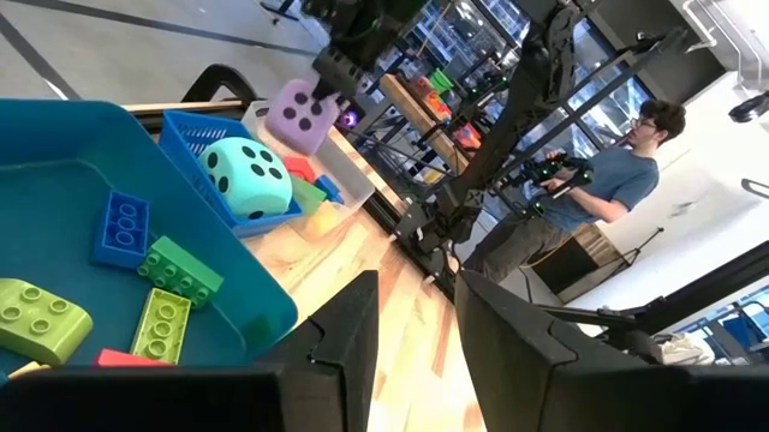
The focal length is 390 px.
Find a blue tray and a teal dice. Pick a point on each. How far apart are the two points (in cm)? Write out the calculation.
Blue tray: at (78, 150), depth ≈ 34.2 cm
Teal dice: at (246, 172), depth ≈ 39.9 cm
Gap in the image plane ≈ 13.1 cm
Depth gap = 39.9 - 34.2 = 5.7 cm
Distance = sqrt(gap in the image plane^2 + depth gap^2) = sqrt(13.1^2 + 5.7^2) = 14.3 cm
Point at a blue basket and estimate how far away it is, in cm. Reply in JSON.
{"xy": [194, 131], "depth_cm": 44.4}
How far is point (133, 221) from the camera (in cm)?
33.5
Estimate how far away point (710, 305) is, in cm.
63.5
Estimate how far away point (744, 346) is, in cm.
351.8
